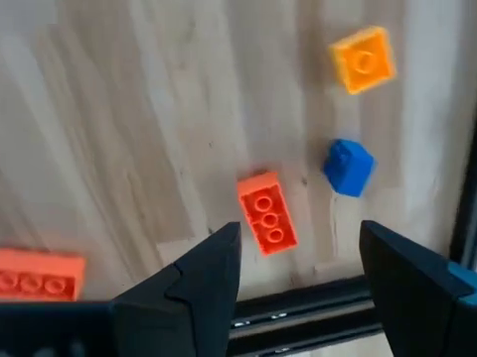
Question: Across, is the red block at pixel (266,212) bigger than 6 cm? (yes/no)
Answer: no

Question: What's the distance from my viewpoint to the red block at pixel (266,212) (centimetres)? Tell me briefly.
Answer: Along the camera's viewing axis, the red block at pixel (266,212) is 24.8 cm out.

